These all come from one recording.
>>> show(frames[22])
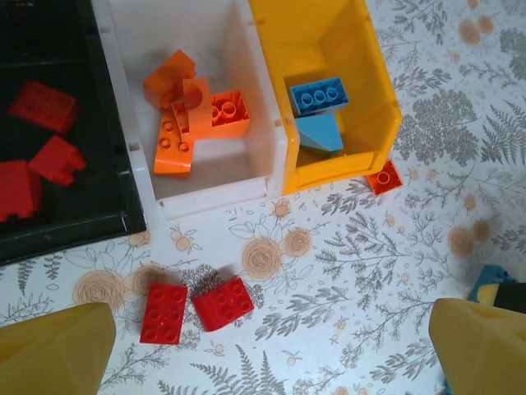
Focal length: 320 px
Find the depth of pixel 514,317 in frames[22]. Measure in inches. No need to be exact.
3 inches.
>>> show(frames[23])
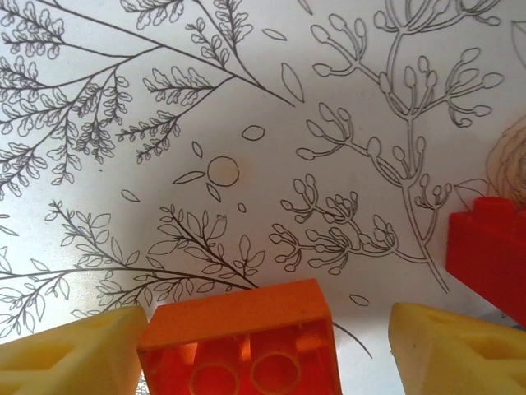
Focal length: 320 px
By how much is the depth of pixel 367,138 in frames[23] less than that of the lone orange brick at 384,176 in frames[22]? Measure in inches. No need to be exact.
10 inches.
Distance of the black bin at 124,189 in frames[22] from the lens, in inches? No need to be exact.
9 inches.
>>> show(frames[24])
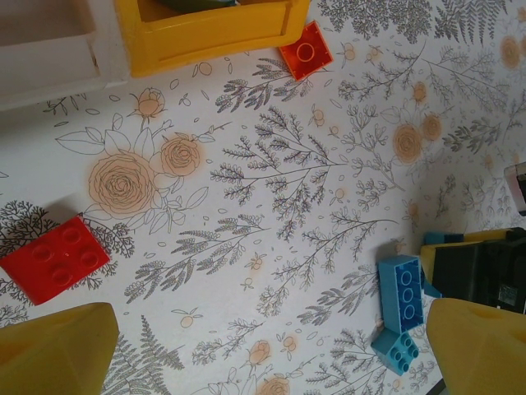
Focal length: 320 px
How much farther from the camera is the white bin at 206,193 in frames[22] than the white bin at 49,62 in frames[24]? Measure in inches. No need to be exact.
5 inches.
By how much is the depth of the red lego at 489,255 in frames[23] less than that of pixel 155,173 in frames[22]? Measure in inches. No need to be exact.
8 inches.
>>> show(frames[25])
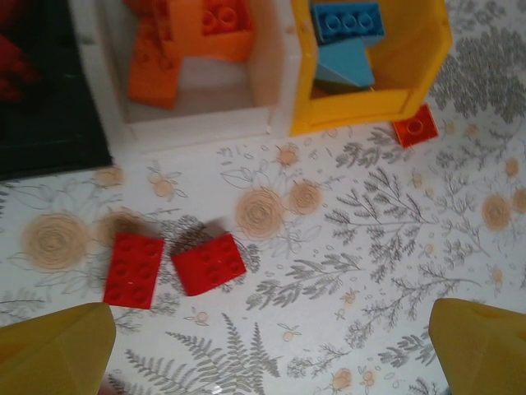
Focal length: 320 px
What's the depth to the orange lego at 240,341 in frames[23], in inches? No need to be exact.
3 inches.
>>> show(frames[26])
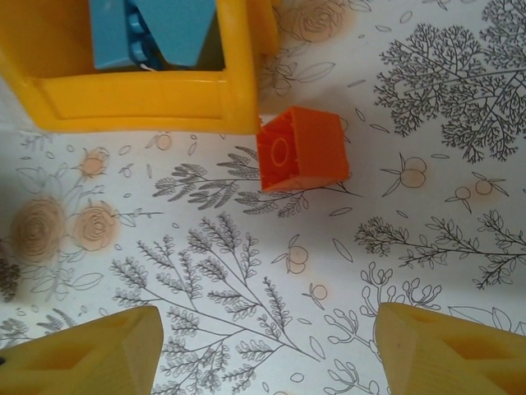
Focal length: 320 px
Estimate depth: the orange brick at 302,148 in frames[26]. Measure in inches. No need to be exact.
5 inches.
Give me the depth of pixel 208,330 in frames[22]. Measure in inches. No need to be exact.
11 inches.
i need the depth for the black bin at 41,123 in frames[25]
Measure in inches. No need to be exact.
9 inches.
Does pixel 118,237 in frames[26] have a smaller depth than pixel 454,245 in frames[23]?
No.
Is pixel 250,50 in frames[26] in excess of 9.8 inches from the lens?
No.
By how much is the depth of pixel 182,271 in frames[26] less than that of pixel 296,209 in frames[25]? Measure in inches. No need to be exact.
4 inches.
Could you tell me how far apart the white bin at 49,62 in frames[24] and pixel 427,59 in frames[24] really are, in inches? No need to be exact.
13 inches.
